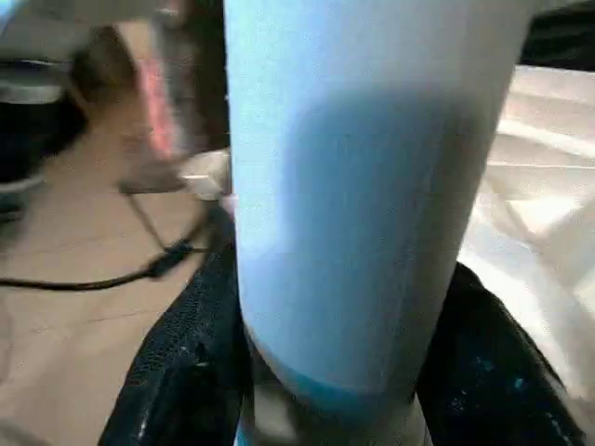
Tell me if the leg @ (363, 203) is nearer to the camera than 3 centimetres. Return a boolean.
False
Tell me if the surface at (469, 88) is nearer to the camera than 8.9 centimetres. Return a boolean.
True
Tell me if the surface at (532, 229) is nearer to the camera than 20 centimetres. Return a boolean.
False
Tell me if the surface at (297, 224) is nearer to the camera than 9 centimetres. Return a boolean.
True
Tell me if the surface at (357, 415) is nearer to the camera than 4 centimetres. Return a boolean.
False
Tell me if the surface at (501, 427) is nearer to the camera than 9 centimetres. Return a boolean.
True
